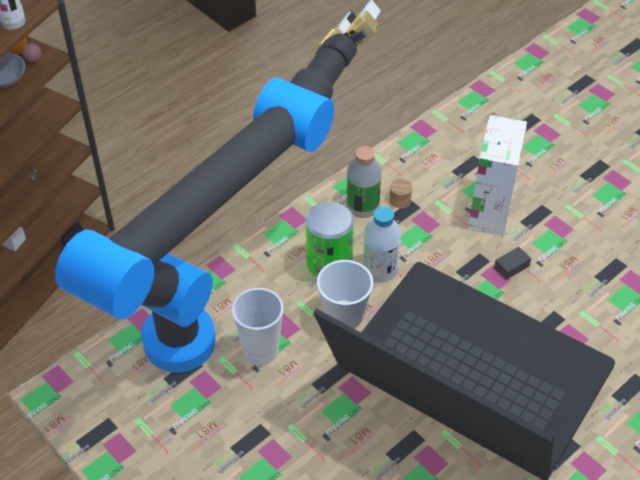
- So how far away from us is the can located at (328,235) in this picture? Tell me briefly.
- Somewhere near 5.4 feet.
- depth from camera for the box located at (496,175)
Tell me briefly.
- Approximately 5.5 feet.
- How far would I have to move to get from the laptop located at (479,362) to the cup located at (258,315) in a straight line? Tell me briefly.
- 1.1 feet
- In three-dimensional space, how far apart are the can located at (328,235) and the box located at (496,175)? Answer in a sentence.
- It's about 0.9 feet.
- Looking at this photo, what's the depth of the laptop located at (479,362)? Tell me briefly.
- Around 5.3 feet.
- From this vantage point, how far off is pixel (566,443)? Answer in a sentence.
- That's 5.0 feet.
